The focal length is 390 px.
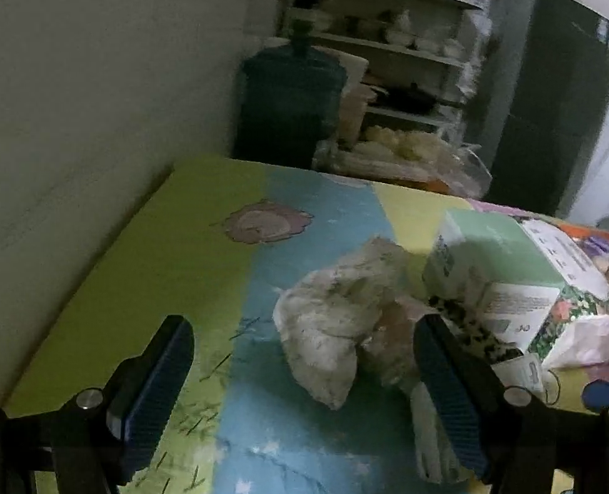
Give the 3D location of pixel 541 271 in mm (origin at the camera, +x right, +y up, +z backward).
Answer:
(154, -19, -216)

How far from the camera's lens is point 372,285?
0.185 meters

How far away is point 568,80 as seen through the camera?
154.5cm

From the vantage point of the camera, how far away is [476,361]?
0.295 ft

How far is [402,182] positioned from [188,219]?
79.7 cm

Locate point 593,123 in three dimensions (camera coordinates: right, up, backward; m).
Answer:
(1.700, 0.684, -1.689)

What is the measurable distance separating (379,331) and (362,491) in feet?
0.279

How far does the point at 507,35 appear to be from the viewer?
5.363ft

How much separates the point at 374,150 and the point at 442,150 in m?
0.265

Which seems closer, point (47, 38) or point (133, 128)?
point (47, 38)

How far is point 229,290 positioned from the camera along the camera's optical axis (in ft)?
0.879

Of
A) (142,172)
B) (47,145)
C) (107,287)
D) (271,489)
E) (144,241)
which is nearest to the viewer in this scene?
(271,489)

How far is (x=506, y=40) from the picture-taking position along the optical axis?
5.459ft

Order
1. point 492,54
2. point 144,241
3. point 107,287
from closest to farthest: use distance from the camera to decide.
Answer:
point 107,287 < point 144,241 < point 492,54

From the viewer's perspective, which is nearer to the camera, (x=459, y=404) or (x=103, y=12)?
(x=459, y=404)

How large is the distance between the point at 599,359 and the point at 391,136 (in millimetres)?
1326

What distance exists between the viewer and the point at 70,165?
0.735 ft

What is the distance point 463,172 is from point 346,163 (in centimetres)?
36.1

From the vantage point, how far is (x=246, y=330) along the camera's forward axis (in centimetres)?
23.9

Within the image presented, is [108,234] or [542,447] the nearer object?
[542,447]

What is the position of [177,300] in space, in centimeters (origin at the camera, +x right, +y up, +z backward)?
(-8.6, -3.7, -25.1)

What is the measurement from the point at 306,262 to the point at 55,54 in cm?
23.9

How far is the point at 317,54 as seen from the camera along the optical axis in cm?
89.2
